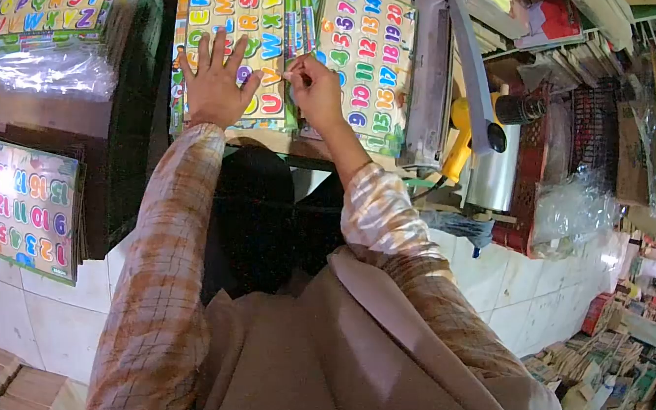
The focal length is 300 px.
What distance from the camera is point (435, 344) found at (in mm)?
191

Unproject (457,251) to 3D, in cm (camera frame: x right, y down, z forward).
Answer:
(52.0, 19.1, 112.9)

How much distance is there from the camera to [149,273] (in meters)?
0.215

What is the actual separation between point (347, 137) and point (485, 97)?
9.44 inches

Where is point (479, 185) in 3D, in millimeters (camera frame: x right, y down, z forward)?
(447, -48, 810)

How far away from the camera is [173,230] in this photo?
255mm

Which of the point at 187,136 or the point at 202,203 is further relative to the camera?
the point at 187,136

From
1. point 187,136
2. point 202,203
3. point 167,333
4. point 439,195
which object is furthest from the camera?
point 439,195

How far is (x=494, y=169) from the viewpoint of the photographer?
2.572ft

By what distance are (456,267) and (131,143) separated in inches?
46.59

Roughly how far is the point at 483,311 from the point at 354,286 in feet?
4.209

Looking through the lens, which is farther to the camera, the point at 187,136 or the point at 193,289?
the point at 187,136

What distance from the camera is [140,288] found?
202mm

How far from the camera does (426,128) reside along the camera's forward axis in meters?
0.529

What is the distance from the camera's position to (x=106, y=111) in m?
0.398

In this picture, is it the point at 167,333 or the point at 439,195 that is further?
the point at 439,195

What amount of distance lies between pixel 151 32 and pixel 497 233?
1.193m

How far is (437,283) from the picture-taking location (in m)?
0.307

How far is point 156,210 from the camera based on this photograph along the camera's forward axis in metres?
0.260

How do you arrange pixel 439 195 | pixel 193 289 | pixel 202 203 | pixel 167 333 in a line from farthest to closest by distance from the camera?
pixel 439 195
pixel 202 203
pixel 193 289
pixel 167 333

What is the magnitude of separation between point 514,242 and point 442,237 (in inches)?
11.65

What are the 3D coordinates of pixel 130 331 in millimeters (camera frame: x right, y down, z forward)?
(-141, 97, 172)

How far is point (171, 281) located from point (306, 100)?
0.300 m
